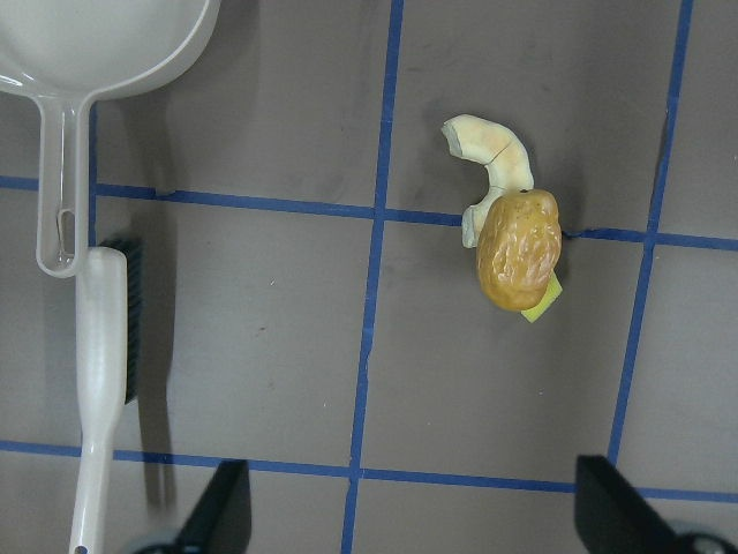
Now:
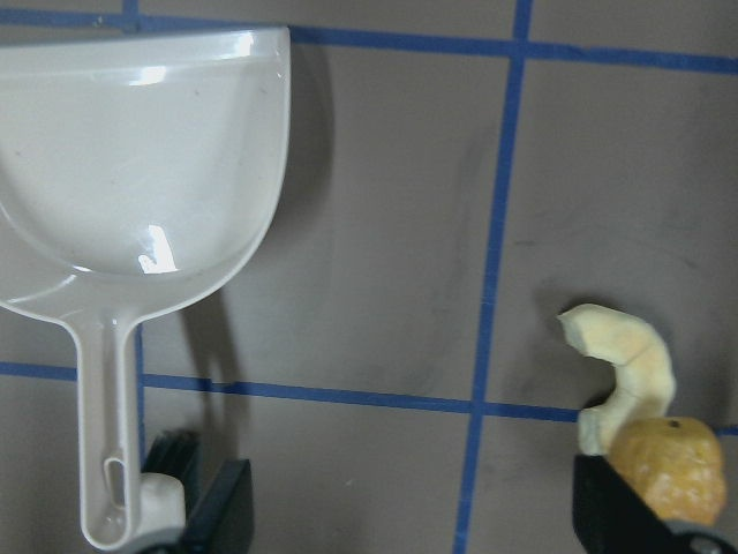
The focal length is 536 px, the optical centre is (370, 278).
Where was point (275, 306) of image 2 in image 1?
[210, 122]
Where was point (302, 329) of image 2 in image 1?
[233, 143]
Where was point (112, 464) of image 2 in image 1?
[65, 214]
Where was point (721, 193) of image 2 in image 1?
[565, 30]
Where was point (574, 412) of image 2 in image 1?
[459, 217]
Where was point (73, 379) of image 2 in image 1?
[35, 187]
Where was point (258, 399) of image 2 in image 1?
[195, 207]
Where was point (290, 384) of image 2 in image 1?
[222, 192]
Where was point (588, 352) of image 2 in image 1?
[463, 153]
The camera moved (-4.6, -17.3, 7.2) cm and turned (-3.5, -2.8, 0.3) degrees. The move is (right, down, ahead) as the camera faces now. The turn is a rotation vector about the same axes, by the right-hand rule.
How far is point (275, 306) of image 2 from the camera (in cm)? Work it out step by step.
In image 1: (210, 122)
Lens distortion: small
With the camera's turn undone = (210, 122) rotated by (3.5, 2.8, -0.3) degrees = (234, 89)
Shift in y = 89 − 306 = -217 px
Pixels from centre = 89 − 278 = -189 px
Depth = (focal length × move down − pixels from centre × move ahead) ÷ shift = (536 × (-17.3) − (-189) × 7.2) ÷ (-217) = (-9272.8 − (-1360.8)) ÷ (-217) = -7912 ÷ (-217) = 36.5 cm
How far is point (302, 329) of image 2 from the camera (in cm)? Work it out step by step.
In image 1: (233, 143)
Lens distortion: small
With the camera's turn undone = (233, 143) rotated by (3.5, 2.8, -0.3) degrees = (258, 110)
Shift in y = 110 − 329 = -219 px
Pixels from centre = 110 − 278 = -168 px
Depth = (focal length × move down − pixels from centre × move ahead) ÷ shift = (536 × (-17.3) − (-168) × 7.2) ÷ (-219) = (-9272.8 − (-1209.6)) ÷ (-219) = -8063.2 ÷ (-219) = 36.8 cm
